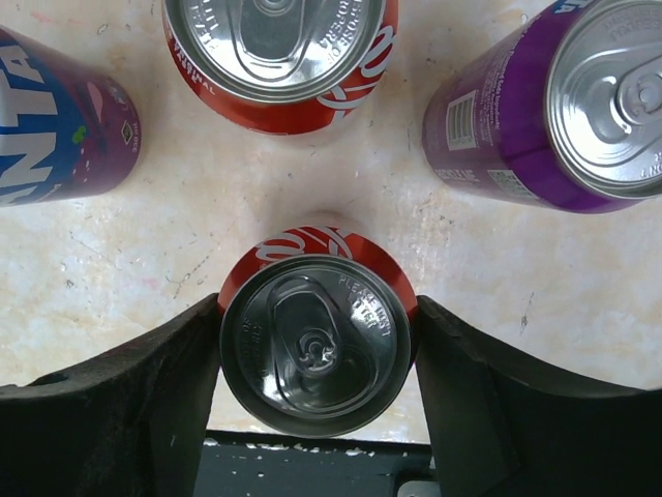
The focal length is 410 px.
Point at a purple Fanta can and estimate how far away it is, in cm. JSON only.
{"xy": [550, 121], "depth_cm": 10.5}
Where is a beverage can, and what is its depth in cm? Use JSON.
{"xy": [318, 305], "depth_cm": 11.6}
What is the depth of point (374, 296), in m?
0.116
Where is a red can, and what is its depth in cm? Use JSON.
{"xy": [281, 66], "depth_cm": 10.0}
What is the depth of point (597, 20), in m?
0.101
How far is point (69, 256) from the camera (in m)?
0.223
